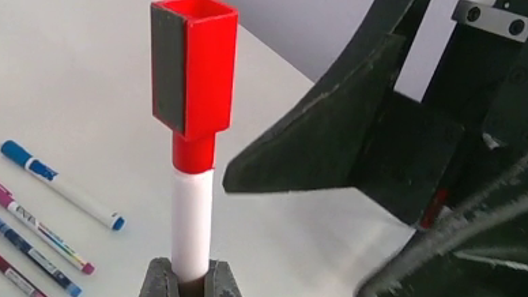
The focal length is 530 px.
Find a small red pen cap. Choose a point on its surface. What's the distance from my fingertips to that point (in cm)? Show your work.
Where the fingertips would meet: at (190, 274), depth ≈ 14.9 cm
Small red pen cap: at (192, 26), depth ≈ 8.7 cm
Ahead = object depth − fingertip depth = 8.7 − 14.9 = -6.2 cm
Right of the fingertips ≈ 0.1 cm
Down from the fingertips ≈ -4.8 cm
Straight-line distance = √(ahead² + right² + down²) = √((-6.2)² + 0.1² + (-4.8)²) = 7.8 cm
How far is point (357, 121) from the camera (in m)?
0.230
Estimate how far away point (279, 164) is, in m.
0.219
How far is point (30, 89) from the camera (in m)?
0.597
